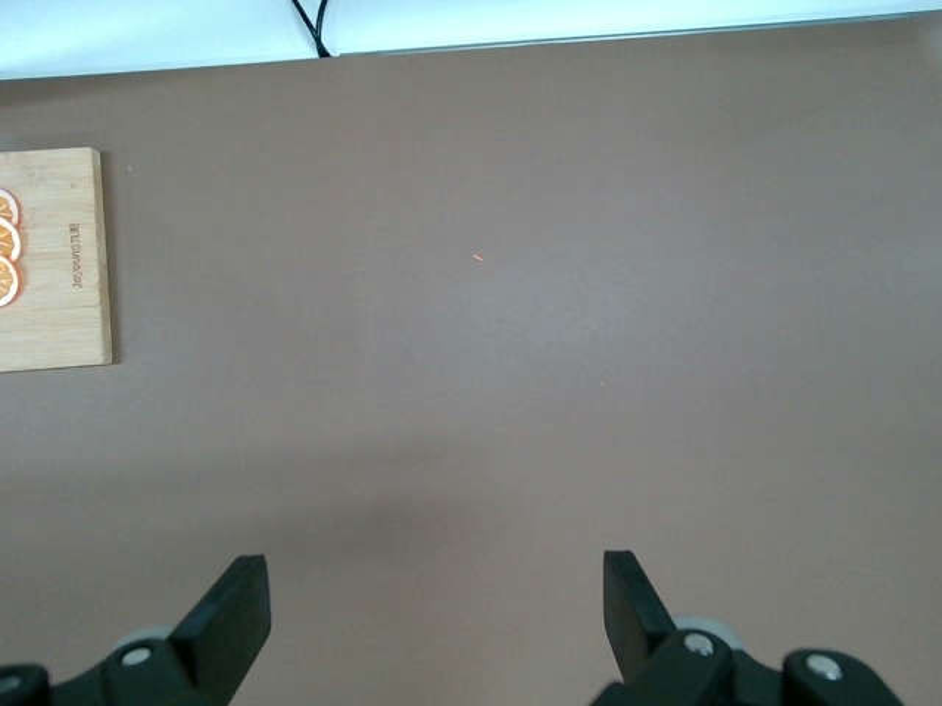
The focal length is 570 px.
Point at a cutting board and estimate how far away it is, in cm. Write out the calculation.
Pixel: (53, 264)
Opposite edges: (43, 150), (56, 367)
Span in the image = √((56 - 43)² + (367 - 150)²) = 217 px
Physical span ≈ 23.6 cm
Distance from the camera = focal length · physical span / span in the image = 570 · 23.6 / 217 = 62.0 cm
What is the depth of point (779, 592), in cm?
63.0
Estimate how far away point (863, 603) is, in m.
0.631
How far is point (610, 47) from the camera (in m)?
0.639
